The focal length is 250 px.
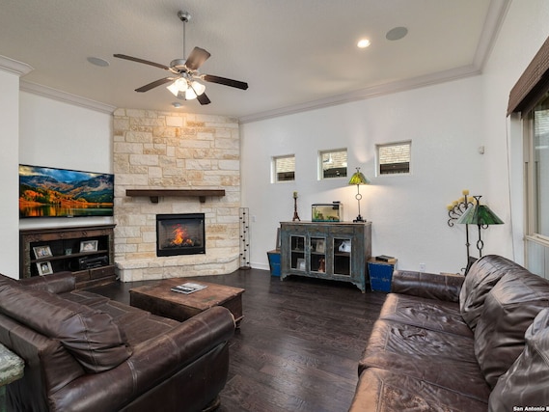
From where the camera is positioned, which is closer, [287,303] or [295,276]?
[287,303]

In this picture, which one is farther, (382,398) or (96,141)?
(96,141)

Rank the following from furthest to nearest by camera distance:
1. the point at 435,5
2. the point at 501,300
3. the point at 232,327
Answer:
the point at 435,5 > the point at 232,327 > the point at 501,300

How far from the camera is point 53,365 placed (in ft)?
3.45

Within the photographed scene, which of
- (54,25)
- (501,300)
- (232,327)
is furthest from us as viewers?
(54,25)

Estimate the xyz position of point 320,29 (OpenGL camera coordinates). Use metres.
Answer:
(0.51, 1.92, -2.72)

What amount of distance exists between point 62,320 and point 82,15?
9.83 ft

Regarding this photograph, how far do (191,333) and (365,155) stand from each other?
3.72m

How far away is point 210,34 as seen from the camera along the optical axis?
9.38 ft

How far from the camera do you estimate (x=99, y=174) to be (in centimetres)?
477

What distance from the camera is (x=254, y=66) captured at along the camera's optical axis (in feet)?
11.5

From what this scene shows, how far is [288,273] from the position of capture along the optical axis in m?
4.38

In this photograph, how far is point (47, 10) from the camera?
257 cm

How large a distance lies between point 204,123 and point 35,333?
472 centimetres

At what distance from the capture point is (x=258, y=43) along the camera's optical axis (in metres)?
3.01

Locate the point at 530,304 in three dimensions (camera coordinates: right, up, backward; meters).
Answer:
(1.21, -0.46, -1.13)

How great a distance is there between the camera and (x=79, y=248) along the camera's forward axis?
4578mm

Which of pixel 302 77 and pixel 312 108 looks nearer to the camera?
pixel 302 77

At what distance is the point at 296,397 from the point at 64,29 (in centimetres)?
415

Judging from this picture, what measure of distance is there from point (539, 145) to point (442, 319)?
5.37ft

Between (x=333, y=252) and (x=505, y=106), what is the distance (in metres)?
2.71

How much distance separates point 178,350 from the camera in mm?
1372

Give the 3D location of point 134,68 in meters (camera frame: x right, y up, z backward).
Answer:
(-1.90, 1.88, -3.56)
